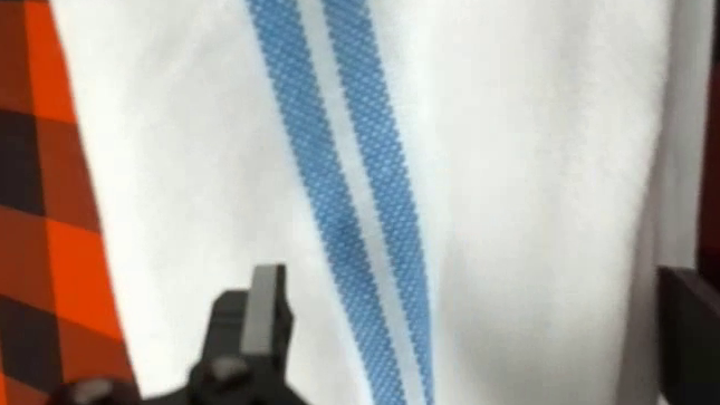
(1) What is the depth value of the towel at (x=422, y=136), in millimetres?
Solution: Estimated at 183 millimetres.
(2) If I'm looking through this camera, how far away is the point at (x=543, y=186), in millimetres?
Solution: 164 millimetres.
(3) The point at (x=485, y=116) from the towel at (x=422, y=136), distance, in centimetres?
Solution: 2.0 centimetres
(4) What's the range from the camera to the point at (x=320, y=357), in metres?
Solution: 0.214 metres or so.
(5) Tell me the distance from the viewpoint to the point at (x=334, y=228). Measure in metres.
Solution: 0.201 metres.
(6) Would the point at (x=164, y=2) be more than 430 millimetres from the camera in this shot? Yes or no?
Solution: no
